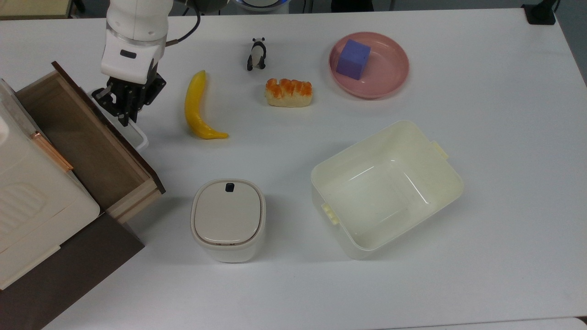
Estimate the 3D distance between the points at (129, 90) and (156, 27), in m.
0.15
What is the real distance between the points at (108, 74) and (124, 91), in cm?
11.4
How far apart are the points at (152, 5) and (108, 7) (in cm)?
7.9
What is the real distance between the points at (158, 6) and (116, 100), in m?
0.24
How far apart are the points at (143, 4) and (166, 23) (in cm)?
6.9
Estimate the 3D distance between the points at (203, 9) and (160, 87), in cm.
17.8
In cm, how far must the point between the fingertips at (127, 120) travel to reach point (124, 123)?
1.7
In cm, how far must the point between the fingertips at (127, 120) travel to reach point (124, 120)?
2.0
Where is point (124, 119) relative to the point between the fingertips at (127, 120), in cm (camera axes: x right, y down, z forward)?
0.4, 0.1, -2.3
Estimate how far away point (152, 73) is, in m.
0.67
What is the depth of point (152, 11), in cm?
55.5
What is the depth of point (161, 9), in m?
0.56
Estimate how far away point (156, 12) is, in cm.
56.0
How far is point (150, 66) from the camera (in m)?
0.61
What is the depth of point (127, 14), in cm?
55.4
